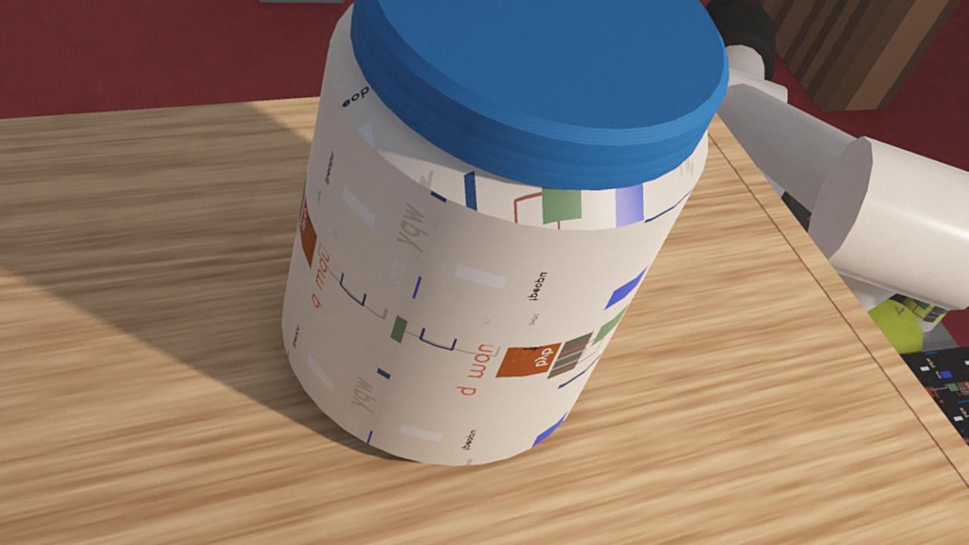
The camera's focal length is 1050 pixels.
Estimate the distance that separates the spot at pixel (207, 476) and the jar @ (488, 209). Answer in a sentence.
The vector from the spot at pixel (207, 476) to the jar @ (488, 209) has a length of 9.9 centimeters.
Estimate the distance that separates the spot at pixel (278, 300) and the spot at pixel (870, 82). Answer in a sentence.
The vector from the spot at pixel (278, 300) to the spot at pixel (870, 82) has a length of 236.4 centimeters.
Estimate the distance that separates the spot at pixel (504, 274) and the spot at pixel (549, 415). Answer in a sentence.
The vector from the spot at pixel (504, 274) to the spot at pixel (549, 415) has a length of 6.1 centimeters.
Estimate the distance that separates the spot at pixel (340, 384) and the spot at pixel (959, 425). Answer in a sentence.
The vector from the spot at pixel (340, 384) to the spot at pixel (959, 425) has a length of 77.0 centimeters.
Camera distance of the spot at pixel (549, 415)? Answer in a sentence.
The distance from the camera to the spot at pixel (549, 415) comes out to 24.9 centimeters.
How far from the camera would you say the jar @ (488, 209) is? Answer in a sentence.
The distance from the camera to the jar @ (488, 209) comes out to 18.8 centimeters.
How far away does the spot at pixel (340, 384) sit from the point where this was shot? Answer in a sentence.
From the viewpoint of this photo, the spot at pixel (340, 384) is 23.9 centimeters away.
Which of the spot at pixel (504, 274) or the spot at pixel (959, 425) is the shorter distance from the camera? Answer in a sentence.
The nearer to the camera, of the spot at pixel (504, 274) and the spot at pixel (959, 425), is the spot at pixel (504, 274).
